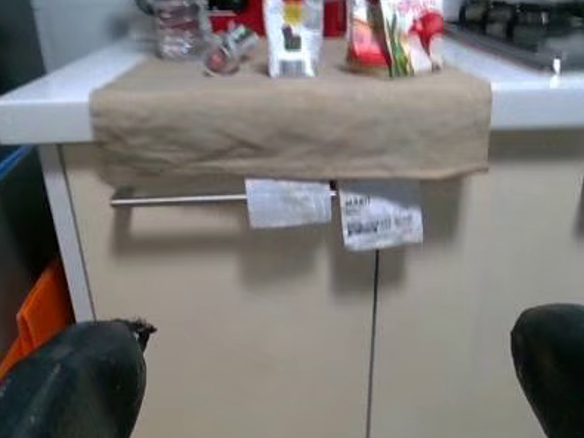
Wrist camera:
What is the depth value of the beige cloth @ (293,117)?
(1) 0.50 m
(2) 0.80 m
1
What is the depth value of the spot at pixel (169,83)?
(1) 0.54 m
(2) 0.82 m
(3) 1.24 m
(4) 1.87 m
1
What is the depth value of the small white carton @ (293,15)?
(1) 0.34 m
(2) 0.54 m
2
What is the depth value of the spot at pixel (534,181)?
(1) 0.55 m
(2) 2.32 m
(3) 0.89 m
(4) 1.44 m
1
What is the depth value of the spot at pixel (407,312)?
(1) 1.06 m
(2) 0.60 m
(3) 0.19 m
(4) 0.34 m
2
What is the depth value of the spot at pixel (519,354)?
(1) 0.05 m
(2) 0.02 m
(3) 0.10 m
3
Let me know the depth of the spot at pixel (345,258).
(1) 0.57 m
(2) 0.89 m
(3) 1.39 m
1
